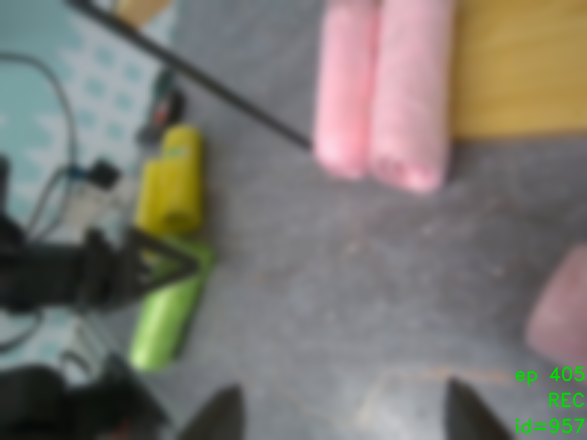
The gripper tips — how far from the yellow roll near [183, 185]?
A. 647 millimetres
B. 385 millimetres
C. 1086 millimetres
B
